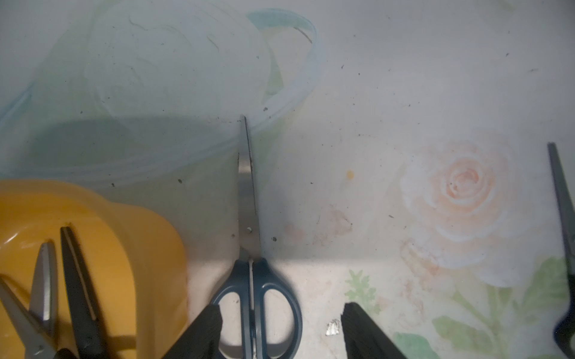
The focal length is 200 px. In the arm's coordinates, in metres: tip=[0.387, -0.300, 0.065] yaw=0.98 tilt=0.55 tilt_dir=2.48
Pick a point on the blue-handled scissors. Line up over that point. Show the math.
Blue-handled scissors: at (264, 281)
Going straight down, the gripper lands at: (278, 270)
Gap right in the picture ≈ -0.011 m
Gap up in the picture ≈ -0.006 m
Picture right, in the arm's axes = (cos(yaw), sin(yaw)) = (cos(0.98), sin(0.98)) = (0.557, 0.830)
Picture up, in the arm's axes = (-sin(yaw), cos(yaw)) = (-0.830, 0.557)
Move = gap right × picture right + gap up × picture up = -0.011 × (0.557, 0.830) + (-0.006) × (-0.830, 0.557) = (-0.001, -0.012) m
Target = tip + move = (0.387, -0.300) + (-0.001, -0.012) = (0.386, -0.312) m
Distance to move = √((-0.001)² + (-0.012)²) = 0.012 m
Already lined up (within 0.02 m)? 0.012 < 0.02, so yes
